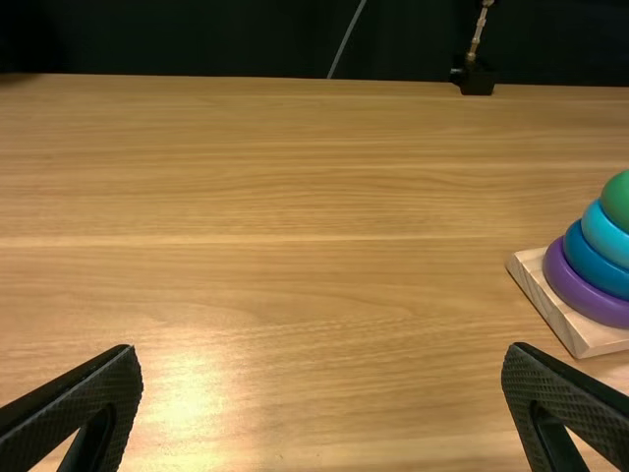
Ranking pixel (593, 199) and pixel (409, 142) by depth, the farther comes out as pixel (409, 142).
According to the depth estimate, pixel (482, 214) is 35 centimeters from the camera.
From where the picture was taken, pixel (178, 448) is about 19 centimeters away.
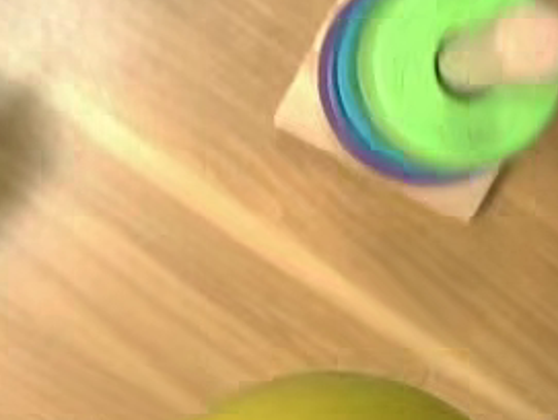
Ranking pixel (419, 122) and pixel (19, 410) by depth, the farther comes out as pixel (19, 410).
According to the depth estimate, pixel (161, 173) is 32 centimeters from the camera.
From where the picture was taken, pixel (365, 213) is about 32 centimeters away.
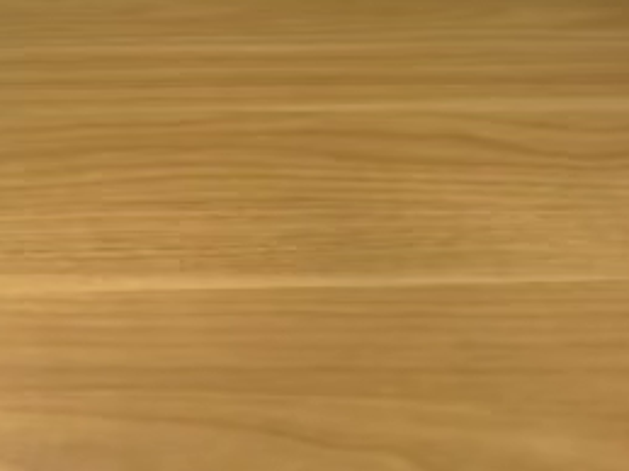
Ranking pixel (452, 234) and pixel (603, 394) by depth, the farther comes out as pixel (452, 234).
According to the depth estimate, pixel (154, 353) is 29 centimeters from the camera.
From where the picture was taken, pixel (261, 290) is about 31 centimeters away.
